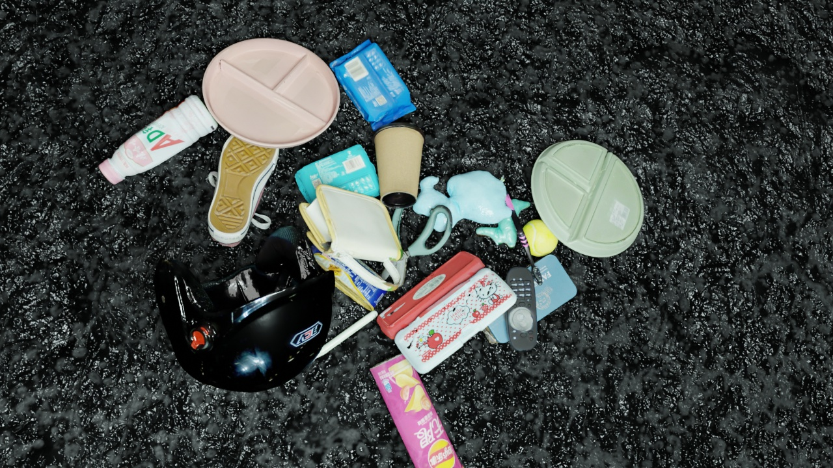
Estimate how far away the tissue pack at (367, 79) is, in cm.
107.2
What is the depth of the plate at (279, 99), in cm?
103.2
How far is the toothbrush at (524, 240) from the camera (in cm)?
102.5
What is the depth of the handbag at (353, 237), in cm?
95.0
